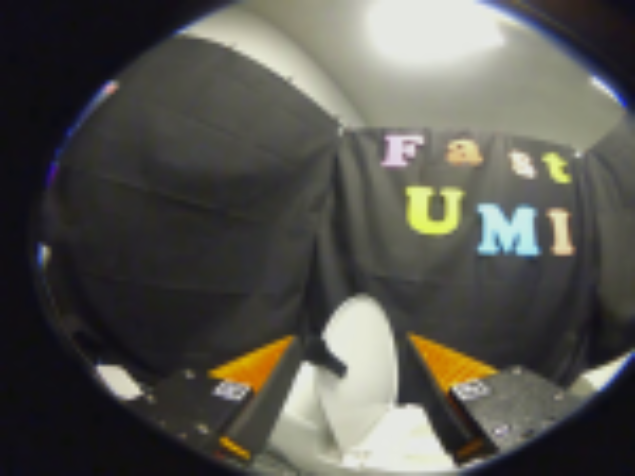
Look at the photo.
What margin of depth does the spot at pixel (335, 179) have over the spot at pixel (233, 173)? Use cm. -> 44.9 cm behind.
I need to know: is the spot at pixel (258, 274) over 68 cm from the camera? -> yes
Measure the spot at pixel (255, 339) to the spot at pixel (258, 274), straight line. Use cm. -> My estimate is 36.1 cm.
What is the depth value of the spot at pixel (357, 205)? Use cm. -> Somewhere near 122.5 cm.
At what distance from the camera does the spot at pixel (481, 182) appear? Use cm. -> That's 91.4 cm.
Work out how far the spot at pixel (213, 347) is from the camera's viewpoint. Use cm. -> Estimated at 75.6 cm.
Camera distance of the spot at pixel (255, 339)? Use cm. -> 91.2 cm, roughly.
